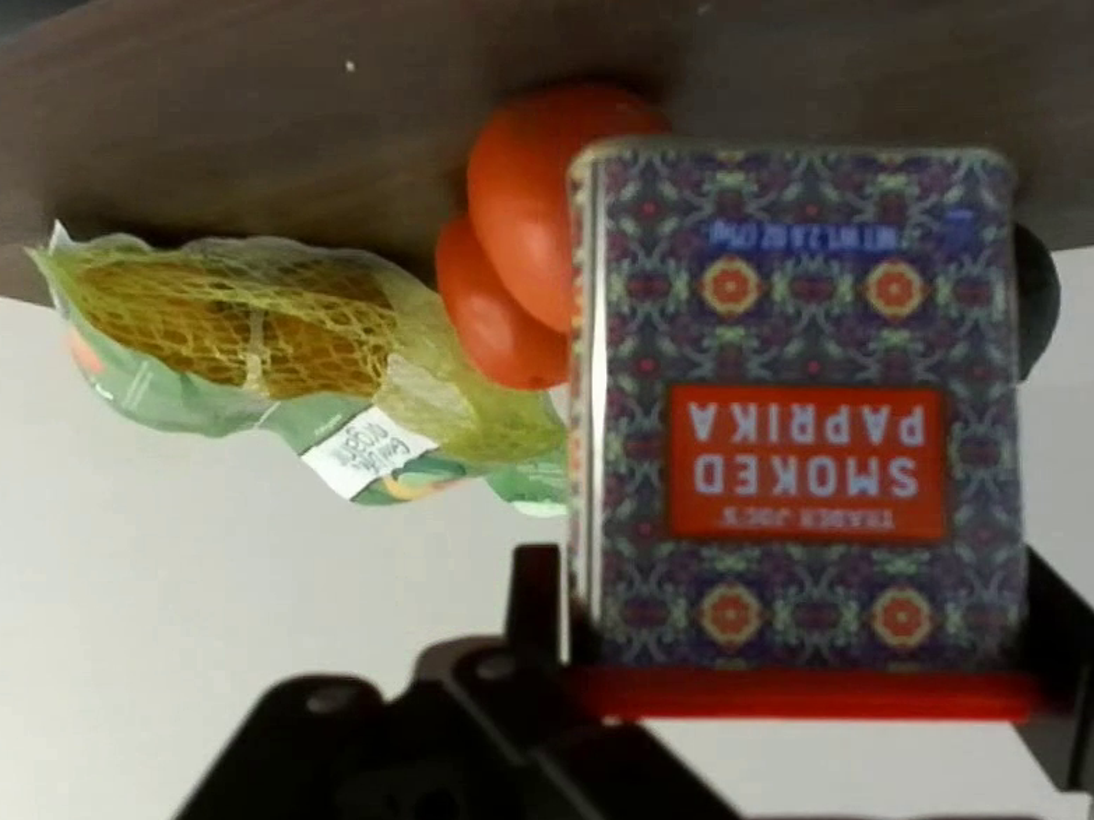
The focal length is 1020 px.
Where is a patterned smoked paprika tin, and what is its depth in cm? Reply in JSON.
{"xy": [797, 514], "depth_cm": 13.6}
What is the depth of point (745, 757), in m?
0.56
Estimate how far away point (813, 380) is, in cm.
13.9
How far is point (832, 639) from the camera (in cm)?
13.4
